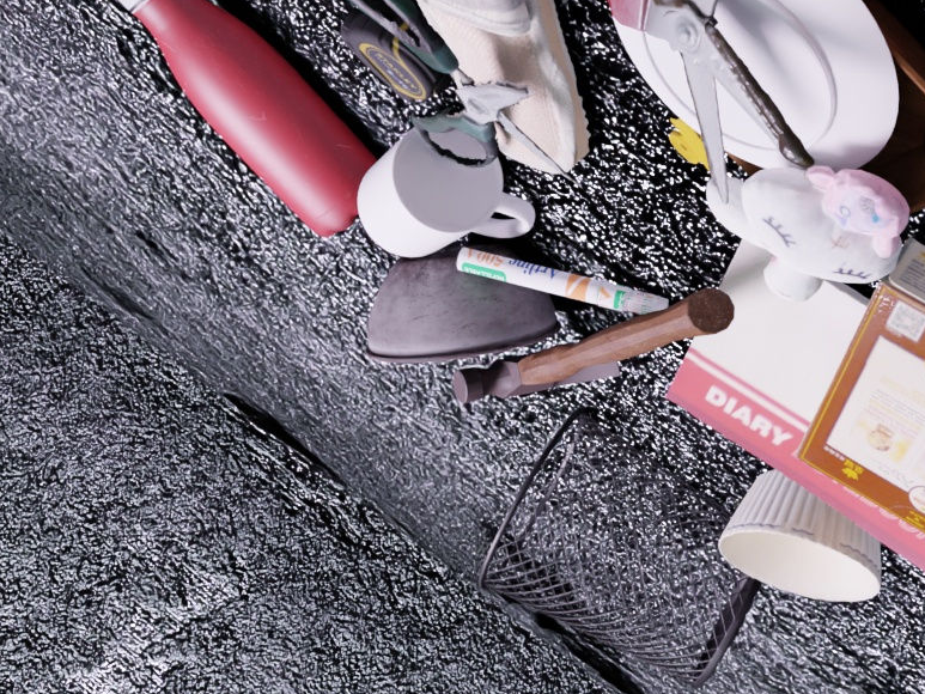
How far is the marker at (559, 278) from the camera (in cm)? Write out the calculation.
Opposite edges: (456, 255), (666, 309)
Physical span across the view: about 14.5 cm
Span in the image = sqrt((666 - 456)^2 + (309 - 255)^2) = 217 px
Focal length: about 1100 px
Depth = focal length * physical span / span in the image = 1100 * 14.5 / 217 = 73.5 cm
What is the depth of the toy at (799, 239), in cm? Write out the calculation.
Opposite edges: (709, 207), (909, 208)
Physical span across the view: about 8.7 cm
Span in the image = sqrt((909 - 709)^2 + (208 - 207)^2) = 200 px
Depth = focal length * physical span / span in the image = 1100 * 8.7 / 200 = 47.9 cm
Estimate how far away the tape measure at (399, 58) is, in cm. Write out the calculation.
Opposite edges: (341, 24), (434, 93)
Physical span across the view: about 6.8 cm
Span in the image = sqrt((434 - 341)^2 + (93 - 24)^2) = 116 px
Depth = focal length * physical span / span in the image = 1100 * 6.8 / 116 = 64.5 cm
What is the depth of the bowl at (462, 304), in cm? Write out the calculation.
Opposite edges: (367, 335), (554, 305)
Physical span across the view: about 14.0 cm
Span in the image = sqrt((554 - 367)^2 + (335 - 305)^2) = 189 px
Depth = focal length * physical span / span in the image = 1100 * 14.0 / 189 = 81.5 cm
